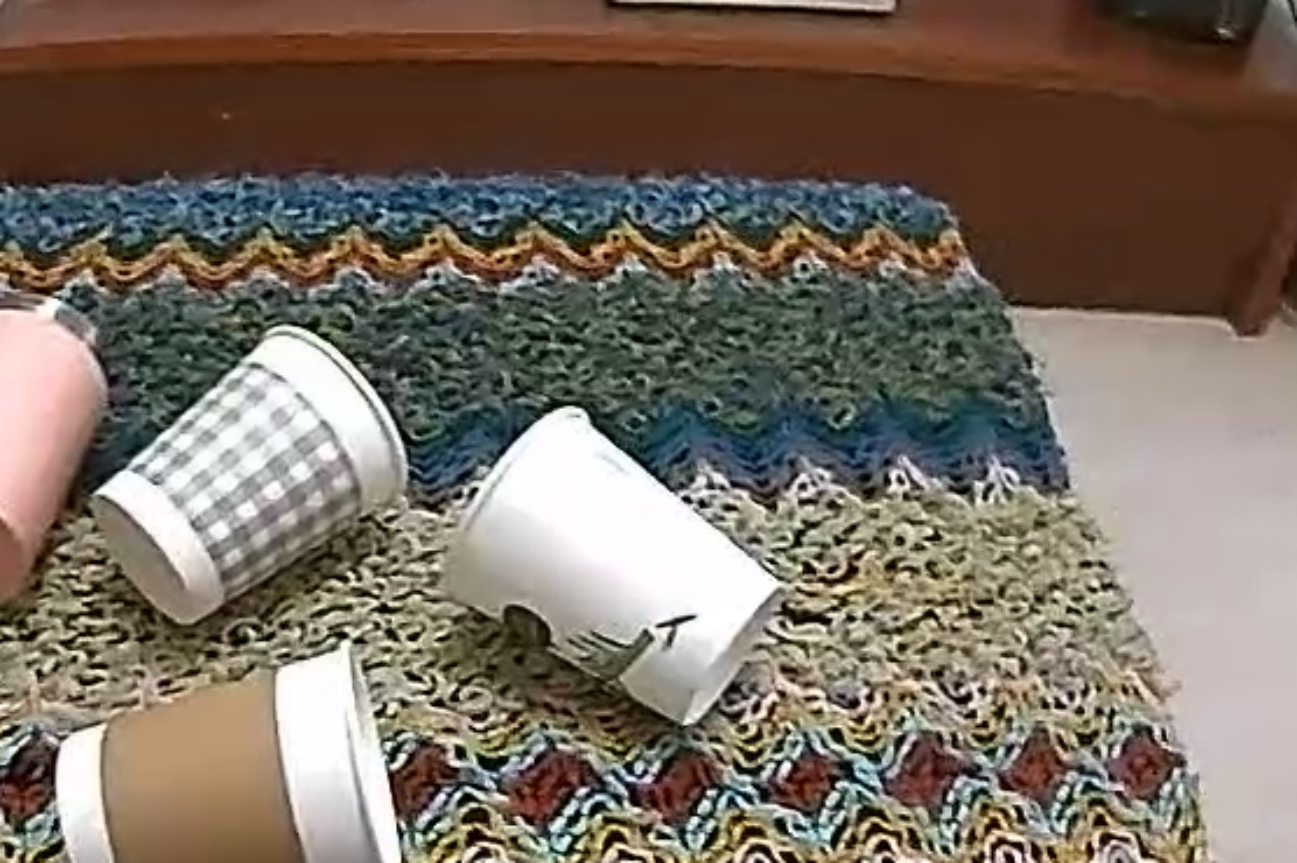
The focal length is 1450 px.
Sweeping upward from the bottom border of the picture, would the brown-sleeved cup located at (227,784) be reached before the checked cup located at (250,474)?
=> Yes.
Which way in the image should the brown-sleeved cup located at (227,784) be dragged so it ends up nearer the white cup located at (605,563), right or left?
=> Right.
One person says the checked cup located at (250,474) is left of the white cup located at (605,563) in the camera view; another says right. Which word did the correct person use: left or right?
=> Left.
